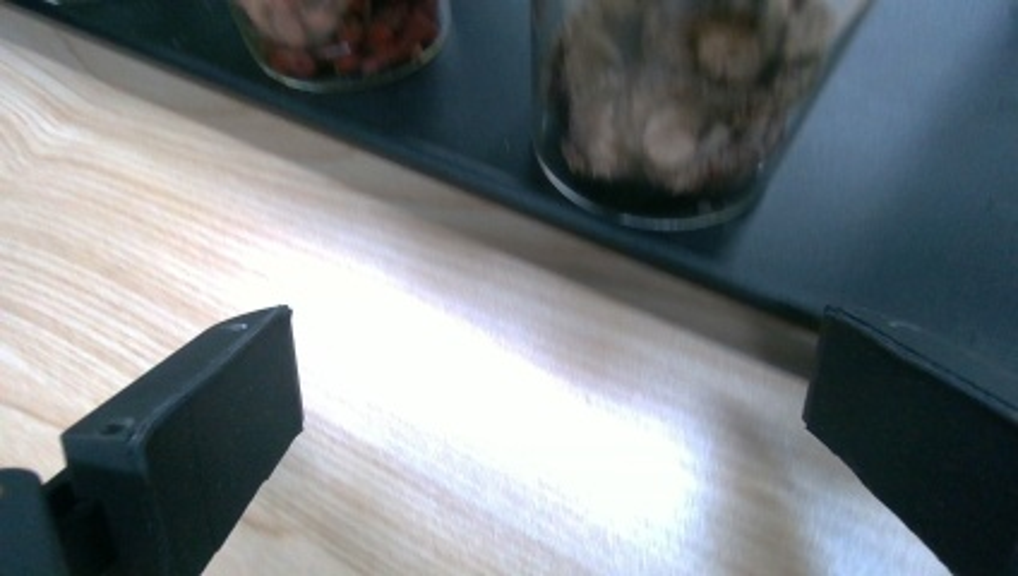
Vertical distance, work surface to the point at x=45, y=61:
0 mm
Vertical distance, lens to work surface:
113 mm
